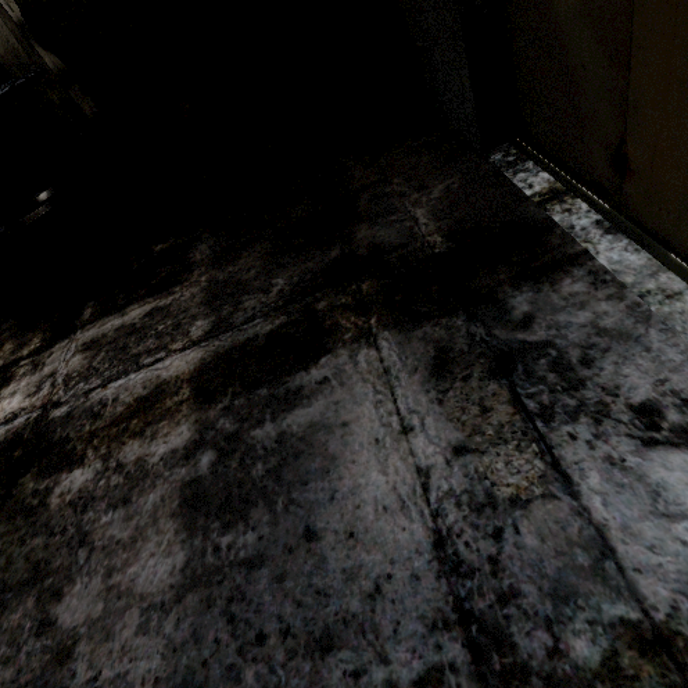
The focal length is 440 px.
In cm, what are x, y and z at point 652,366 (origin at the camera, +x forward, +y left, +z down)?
(204, -144, 10)

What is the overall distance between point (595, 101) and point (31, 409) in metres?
4.60

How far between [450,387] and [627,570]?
3.43ft

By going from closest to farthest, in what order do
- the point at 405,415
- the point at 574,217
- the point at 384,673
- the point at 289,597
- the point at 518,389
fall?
the point at 384,673, the point at 289,597, the point at 518,389, the point at 405,415, the point at 574,217

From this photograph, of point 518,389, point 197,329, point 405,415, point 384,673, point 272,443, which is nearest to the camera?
point 384,673

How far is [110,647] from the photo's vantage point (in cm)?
221

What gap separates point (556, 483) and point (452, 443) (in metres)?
0.48

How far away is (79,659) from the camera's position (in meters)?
2.23

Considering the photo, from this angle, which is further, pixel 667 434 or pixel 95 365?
pixel 95 365

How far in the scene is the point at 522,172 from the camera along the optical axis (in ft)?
10.9

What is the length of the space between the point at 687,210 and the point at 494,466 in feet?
5.16

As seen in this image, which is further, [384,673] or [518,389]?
[518,389]

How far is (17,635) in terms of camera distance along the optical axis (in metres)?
2.43

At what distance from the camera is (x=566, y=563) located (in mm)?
1720

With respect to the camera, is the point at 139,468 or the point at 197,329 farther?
the point at 197,329

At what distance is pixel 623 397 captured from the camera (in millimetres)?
2009

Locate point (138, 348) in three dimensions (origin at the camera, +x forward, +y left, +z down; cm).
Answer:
(373, 170, 2)

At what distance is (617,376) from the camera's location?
81.7 inches

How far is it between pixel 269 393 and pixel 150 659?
1370mm

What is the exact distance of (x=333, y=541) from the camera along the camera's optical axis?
2.11m

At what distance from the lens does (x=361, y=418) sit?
247cm

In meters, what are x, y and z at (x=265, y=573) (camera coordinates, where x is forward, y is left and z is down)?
(2.14, 0.36, 1.04)

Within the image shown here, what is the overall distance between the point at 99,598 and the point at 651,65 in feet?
12.1
